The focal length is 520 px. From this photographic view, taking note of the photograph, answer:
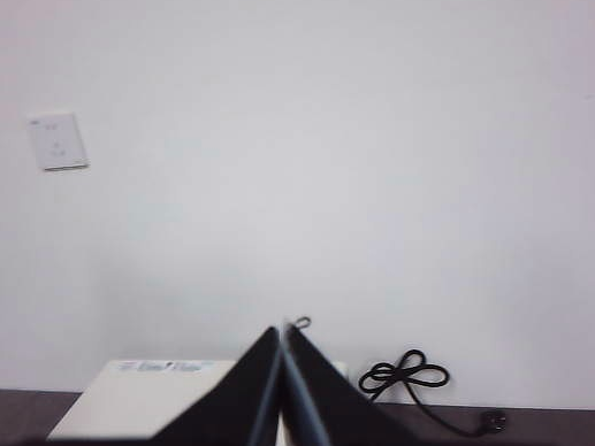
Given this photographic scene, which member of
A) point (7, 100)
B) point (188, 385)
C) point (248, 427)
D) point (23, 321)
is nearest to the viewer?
point (248, 427)

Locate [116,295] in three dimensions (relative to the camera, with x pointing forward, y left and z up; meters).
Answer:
(0.941, 0.331, -0.134)

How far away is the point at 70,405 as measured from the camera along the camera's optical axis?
100.8cm

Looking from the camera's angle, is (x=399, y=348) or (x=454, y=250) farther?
(x=399, y=348)

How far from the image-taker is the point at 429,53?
705mm

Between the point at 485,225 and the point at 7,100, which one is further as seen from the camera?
the point at 7,100

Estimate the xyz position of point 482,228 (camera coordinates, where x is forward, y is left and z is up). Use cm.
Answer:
(78.0, -27.5, -0.8)

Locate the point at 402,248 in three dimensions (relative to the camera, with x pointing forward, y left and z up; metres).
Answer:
(0.813, -0.164, -0.041)

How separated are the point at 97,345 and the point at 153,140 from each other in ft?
1.43

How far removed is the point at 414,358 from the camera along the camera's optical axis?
877mm

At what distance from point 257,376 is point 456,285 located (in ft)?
2.53

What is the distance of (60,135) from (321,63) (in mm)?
442

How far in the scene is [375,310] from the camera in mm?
861

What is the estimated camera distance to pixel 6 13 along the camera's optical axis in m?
0.79

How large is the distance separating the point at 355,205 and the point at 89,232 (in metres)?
0.47

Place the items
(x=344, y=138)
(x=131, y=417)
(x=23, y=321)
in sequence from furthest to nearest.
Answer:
(x=23, y=321) → (x=344, y=138) → (x=131, y=417)

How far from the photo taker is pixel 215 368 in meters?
0.72

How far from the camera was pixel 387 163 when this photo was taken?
770 mm

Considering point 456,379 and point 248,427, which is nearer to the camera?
point 248,427

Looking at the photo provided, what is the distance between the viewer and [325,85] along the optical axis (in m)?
0.74

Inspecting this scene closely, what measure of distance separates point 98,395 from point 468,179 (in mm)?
600

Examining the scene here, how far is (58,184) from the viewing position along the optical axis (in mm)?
879

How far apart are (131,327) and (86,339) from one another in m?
0.10
